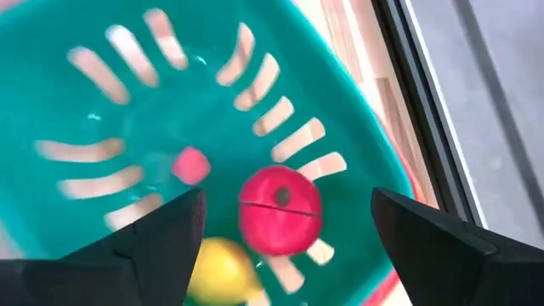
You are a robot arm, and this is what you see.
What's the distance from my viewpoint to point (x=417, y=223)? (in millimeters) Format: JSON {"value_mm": 79}
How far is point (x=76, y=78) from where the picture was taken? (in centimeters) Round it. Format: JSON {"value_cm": 18}
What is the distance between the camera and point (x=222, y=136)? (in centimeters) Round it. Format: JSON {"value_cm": 23}
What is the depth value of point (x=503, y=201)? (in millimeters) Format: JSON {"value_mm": 1266}
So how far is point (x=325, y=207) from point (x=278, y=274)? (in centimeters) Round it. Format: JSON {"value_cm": 6}
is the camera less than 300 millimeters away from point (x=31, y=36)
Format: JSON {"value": true}
